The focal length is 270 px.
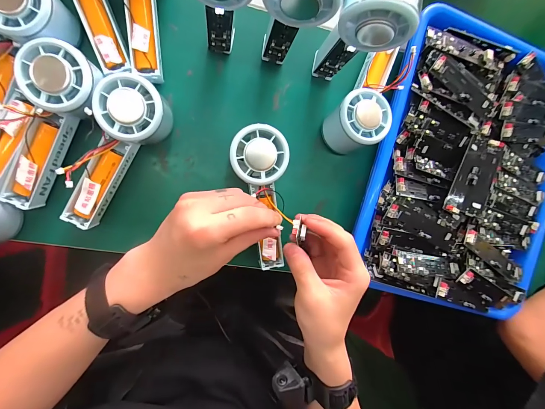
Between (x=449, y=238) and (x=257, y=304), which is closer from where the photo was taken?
(x=449, y=238)

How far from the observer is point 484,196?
0.316m

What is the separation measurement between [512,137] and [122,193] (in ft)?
1.532

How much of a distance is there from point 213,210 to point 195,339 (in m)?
0.222

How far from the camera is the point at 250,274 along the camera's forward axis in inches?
15.76

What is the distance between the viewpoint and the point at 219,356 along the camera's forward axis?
352 millimetres

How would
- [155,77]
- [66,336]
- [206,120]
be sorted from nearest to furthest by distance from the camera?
[66,336] → [155,77] → [206,120]

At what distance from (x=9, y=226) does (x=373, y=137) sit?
368mm

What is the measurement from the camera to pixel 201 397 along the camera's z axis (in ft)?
1.078

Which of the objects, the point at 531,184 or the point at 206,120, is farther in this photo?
the point at 531,184

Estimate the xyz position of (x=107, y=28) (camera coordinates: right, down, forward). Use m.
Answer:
(-0.157, -0.168, 0.260)

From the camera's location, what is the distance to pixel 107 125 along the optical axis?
0.784 feet

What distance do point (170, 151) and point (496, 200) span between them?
0.387 metres

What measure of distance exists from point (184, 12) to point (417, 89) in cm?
27.1

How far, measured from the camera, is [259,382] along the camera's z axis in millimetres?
353

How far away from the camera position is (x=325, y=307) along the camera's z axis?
25.2 centimetres

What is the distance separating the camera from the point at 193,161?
0.307 metres

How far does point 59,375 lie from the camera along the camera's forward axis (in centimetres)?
25.9

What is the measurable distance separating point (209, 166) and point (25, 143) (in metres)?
0.167

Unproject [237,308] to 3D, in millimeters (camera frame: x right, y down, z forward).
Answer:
(-50, 146, 382)

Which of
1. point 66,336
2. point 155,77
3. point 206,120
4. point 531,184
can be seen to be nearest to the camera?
point 66,336

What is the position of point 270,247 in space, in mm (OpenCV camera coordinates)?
(-2, 46, 297)

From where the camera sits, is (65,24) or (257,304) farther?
(257,304)
